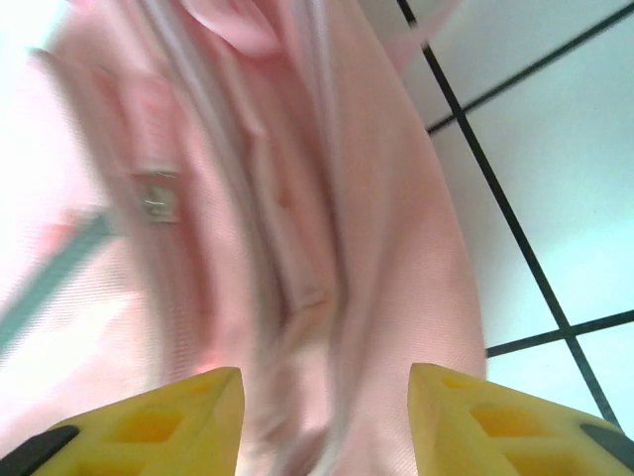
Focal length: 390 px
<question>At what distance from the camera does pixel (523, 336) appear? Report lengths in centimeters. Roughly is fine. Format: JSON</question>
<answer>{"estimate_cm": 16}</answer>
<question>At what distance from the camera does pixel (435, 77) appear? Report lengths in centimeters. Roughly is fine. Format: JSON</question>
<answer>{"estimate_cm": 18}</answer>
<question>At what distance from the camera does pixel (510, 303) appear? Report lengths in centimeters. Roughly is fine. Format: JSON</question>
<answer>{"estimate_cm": 16}</answer>
